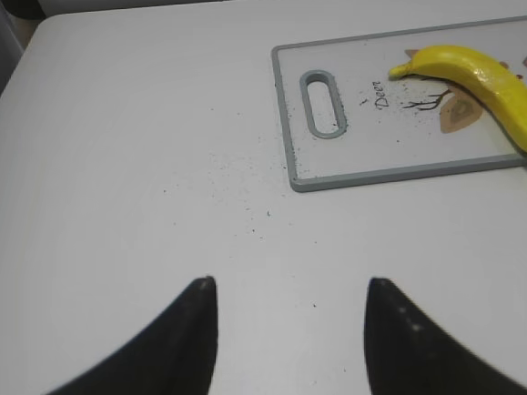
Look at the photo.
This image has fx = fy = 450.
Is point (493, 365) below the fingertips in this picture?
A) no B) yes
B
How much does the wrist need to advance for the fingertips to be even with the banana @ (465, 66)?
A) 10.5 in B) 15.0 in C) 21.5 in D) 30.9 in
B
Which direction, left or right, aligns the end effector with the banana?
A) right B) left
A
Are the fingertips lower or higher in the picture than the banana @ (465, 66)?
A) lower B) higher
A
